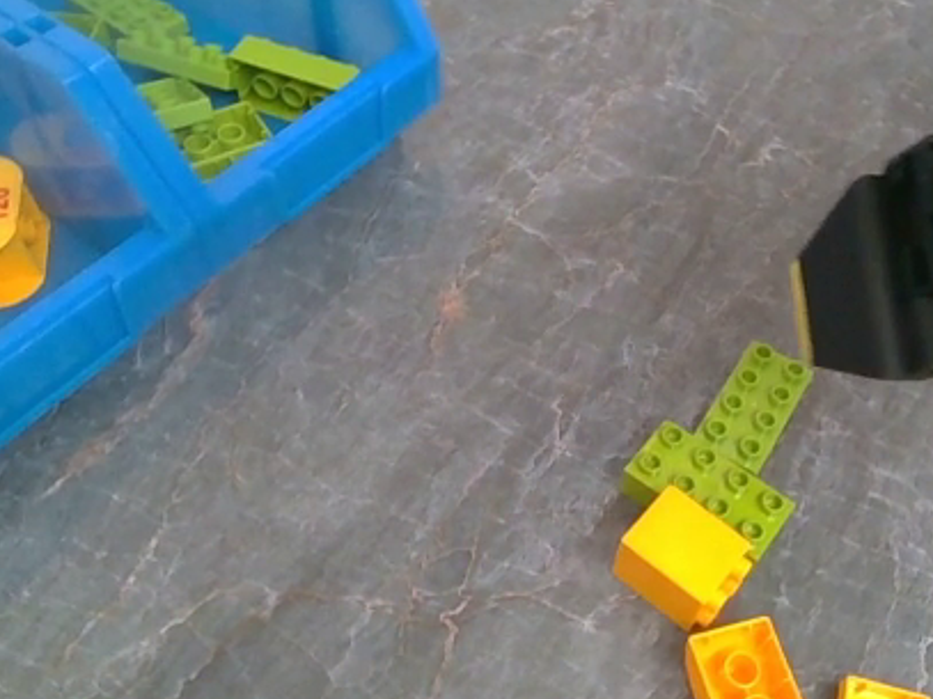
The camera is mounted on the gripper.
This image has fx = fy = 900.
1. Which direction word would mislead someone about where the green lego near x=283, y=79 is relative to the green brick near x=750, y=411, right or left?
right
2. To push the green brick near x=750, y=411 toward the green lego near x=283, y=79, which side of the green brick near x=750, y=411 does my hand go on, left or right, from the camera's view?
right
